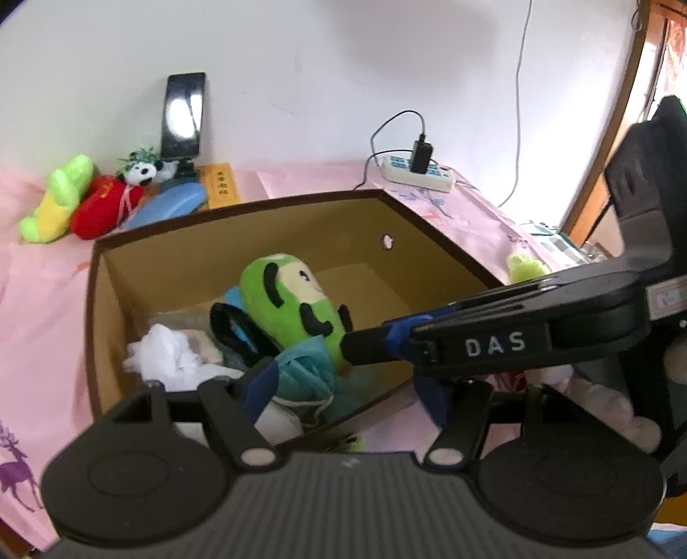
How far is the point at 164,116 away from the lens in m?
0.424

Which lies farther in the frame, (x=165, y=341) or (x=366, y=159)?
(x=366, y=159)

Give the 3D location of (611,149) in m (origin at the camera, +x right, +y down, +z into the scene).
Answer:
(1.226, -0.641, 1.034)

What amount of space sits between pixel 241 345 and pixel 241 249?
10.2cm

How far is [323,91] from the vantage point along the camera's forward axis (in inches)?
22.22

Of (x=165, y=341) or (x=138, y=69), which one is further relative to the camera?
(x=138, y=69)

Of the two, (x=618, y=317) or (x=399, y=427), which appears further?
(x=399, y=427)

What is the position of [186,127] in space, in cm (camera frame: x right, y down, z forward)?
(-28.6, -27.0, 44.7)

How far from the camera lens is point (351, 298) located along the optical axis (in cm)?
38.0

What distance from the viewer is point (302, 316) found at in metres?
0.241

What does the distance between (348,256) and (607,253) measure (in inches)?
105.76

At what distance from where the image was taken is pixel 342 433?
180 mm

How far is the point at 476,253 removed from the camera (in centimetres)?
51.3

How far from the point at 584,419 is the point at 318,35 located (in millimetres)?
671

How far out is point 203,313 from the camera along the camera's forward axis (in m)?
0.303

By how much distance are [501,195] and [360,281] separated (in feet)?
2.817

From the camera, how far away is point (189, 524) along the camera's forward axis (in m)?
0.035

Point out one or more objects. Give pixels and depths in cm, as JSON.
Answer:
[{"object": "lime toy", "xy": [526, 265], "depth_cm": 40.3}, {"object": "pouf", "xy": [307, 374], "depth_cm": 20.6}, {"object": "power strip", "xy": [416, 178], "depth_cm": 66.9}]
